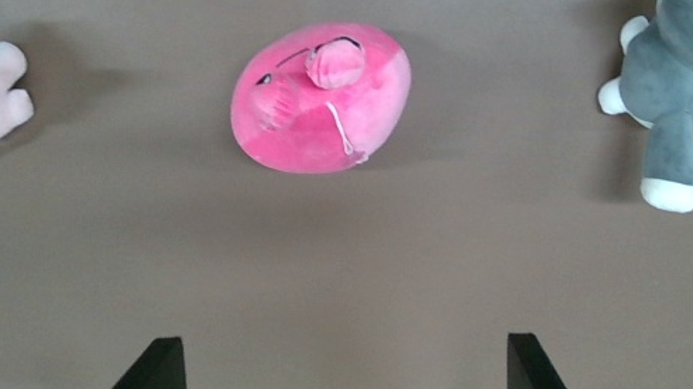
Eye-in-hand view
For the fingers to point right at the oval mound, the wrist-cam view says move up.
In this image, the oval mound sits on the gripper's left.
